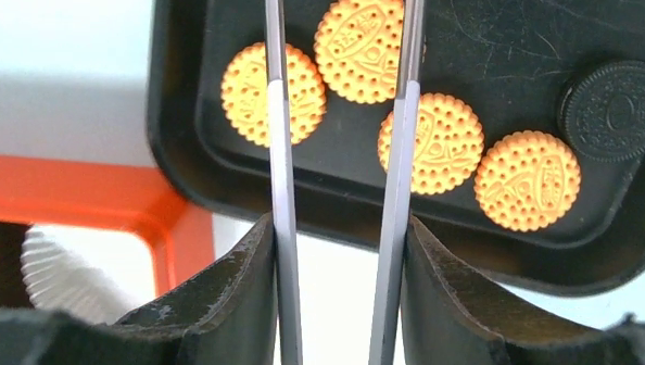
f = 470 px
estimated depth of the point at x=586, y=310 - 24.8 centimeters
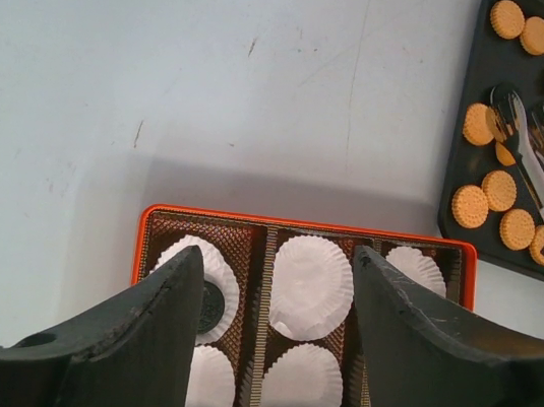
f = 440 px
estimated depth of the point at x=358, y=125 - 45.9 centimeters
